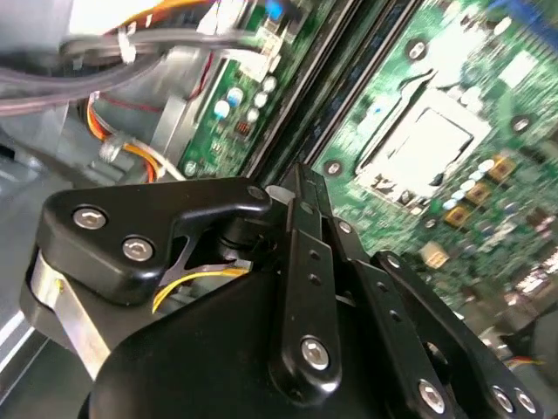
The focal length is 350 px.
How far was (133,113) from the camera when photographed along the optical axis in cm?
20.6

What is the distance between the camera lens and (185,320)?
0.219ft

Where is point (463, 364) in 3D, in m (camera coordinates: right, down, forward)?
(0.049, 0.041, 0.090)

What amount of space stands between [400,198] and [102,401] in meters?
0.20

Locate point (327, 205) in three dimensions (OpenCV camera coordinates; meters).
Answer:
(0.020, 0.000, 0.142)

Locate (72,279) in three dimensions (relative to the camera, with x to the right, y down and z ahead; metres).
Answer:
(-0.043, 0.015, 0.072)

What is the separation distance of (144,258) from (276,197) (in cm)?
6.7

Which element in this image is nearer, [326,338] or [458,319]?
[326,338]

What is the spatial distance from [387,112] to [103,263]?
167 millimetres

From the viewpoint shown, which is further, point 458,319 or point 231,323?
point 458,319

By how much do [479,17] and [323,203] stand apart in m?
0.12

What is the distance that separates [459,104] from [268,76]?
0.10m

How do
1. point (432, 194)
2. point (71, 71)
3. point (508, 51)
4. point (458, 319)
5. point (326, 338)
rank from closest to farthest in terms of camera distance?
point (326, 338) → point (458, 319) → point (71, 71) → point (508, 51) → point (432, 194)

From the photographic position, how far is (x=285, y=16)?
14.3cm

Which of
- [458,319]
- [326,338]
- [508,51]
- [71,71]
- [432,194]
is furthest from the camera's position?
[432,194]

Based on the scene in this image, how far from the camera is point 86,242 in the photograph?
0.227ft

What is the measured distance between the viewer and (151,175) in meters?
0.19

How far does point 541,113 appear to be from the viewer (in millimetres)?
189

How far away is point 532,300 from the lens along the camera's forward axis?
0.784 ft

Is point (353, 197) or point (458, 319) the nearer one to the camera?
point (458, 319)

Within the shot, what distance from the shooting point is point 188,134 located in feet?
0.68

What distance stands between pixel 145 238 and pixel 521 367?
0.826 feet

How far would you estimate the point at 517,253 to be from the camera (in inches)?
9.21
